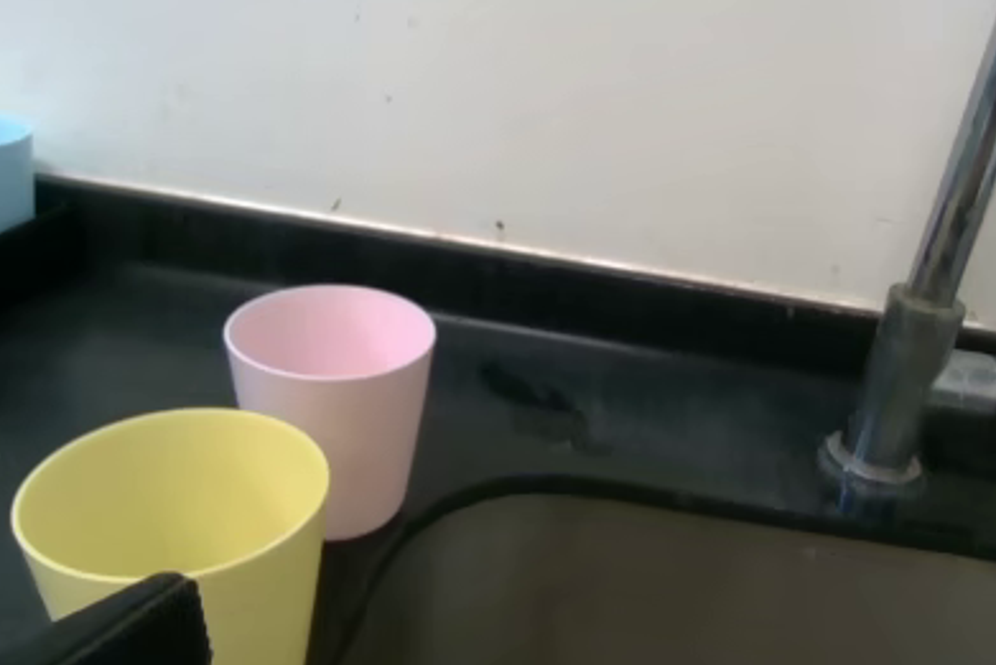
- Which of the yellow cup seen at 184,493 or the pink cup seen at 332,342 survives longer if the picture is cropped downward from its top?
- The yellow cup
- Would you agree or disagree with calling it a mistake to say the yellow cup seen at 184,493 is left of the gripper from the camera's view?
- Disagree
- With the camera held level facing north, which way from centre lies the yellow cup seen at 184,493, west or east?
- West
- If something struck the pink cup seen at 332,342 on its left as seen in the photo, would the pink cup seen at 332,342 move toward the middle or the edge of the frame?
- The middle
